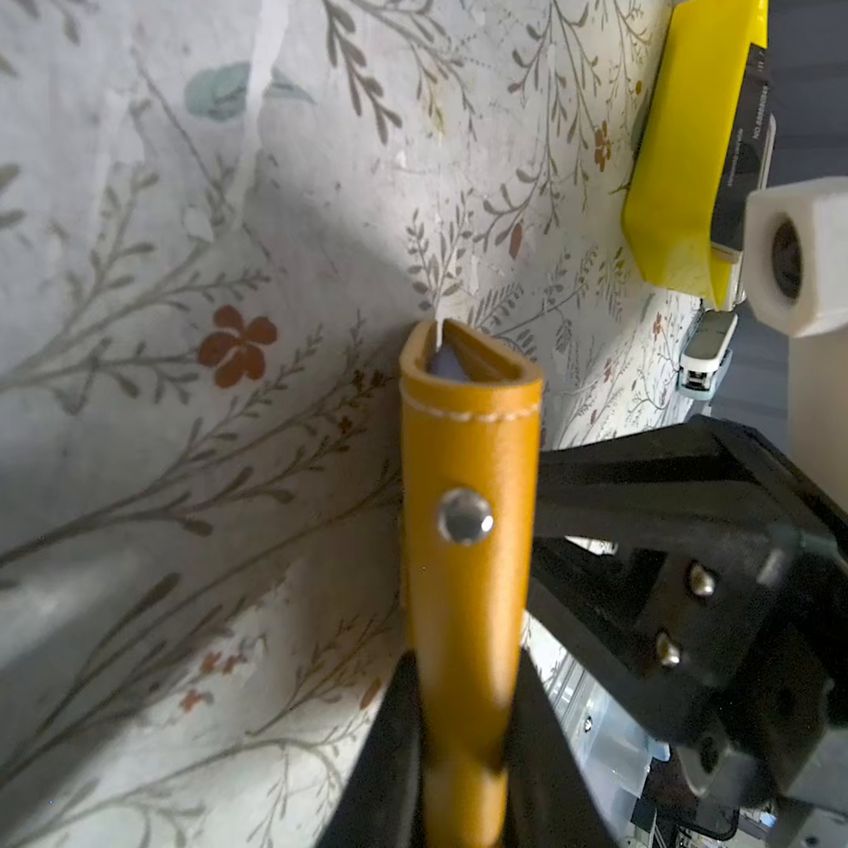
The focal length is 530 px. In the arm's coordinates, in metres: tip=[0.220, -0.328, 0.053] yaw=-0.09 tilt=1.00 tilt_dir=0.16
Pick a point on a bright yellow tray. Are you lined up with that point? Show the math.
Bright yellow tray: at (677, 138)
Going straight down, the gripper lands at: (302, 601)
Error right in the picture ≈ 0.206 m
Error up in the picture ≈ 0.112 m
Picture right, in the arm's axes = (cos(yaw), sin(yaw)) = (cos(-0.09), sin(-0.09)) = (0.996, -0.090)
Picture up, in the arm's axes = (-sin(yaw), cos(yaw)) = (0.090, 0.996)
Move = error right * picture right + error up * picture up = 0.206 * (0.996, -0.090) + 0.112 * (0.090, 0.996) = (0.215, 0.093) m
Goal = tip + move = (0.220, -0.328) + (0.215, 0.093) = (0.435, -0.235) m
Distance to move = sqrt(0.215^2 + 0.093^2) = 0.234 m
Lined up (within 0.02 m)? 0.234 >= 0.02, so no
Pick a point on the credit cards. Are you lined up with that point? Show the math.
Credit cards: at (748, 151)
Going straight down, the gripper lands at: (302, 601)
Error right in the picture ≈ 0.241 m
Error up in the picture ≈ 0.109 m
Picture right, in the arm's axes = (cos(yaw), sin(yaw)) = (cos(-0.09), sin(-0.09)) = (0.996, -0.090)
Picture up, in the arm's axes = (-sin(yaw), cos(yaw)) = (0.090, 0.996)
Move = error right * picture right + error up * picture up = 0.241 * (0.996, -0.090) + 0.109 * (0.090, 0.996) = (0.250, 0.087) m
Goal = tip + move = (0.220, -0.328) + (0.250, 0.087) = (0.470, -0.241) m
Distance to move = sqrt(0.250^2 + 0.087^2) = 0.265 m
Lined up (within 0.02 m)? 0.265 >= 0.02, so no
